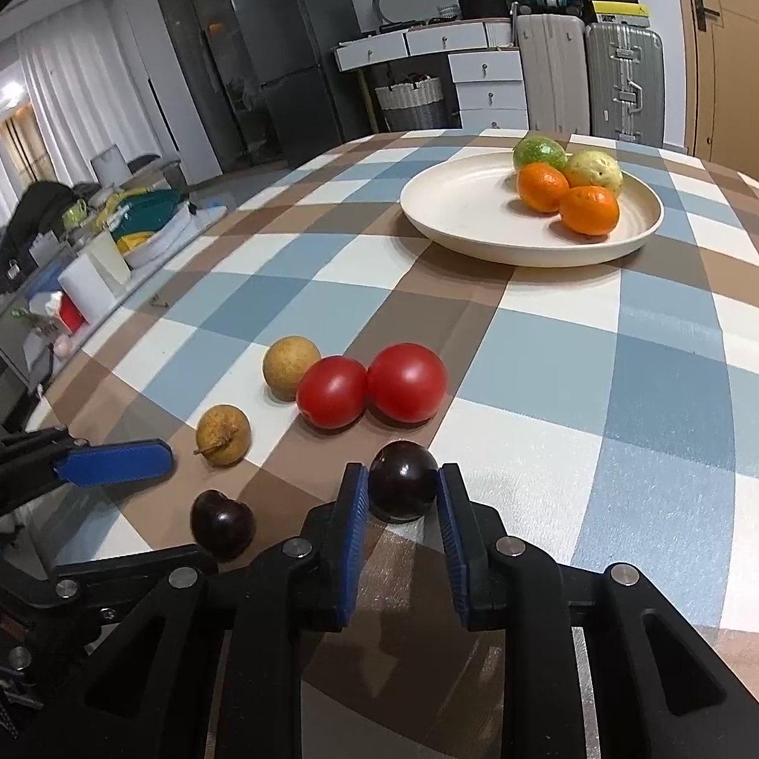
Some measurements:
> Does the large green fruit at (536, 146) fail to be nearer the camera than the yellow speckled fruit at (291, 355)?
Yes
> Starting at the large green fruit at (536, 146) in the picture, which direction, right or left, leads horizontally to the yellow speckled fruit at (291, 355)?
Left
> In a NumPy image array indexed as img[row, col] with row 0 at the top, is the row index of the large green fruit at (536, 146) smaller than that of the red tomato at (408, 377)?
Yes
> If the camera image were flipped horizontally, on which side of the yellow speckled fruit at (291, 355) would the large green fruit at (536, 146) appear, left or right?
Left
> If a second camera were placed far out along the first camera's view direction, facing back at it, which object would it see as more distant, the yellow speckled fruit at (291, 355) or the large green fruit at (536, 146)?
The yellow speckled fruit
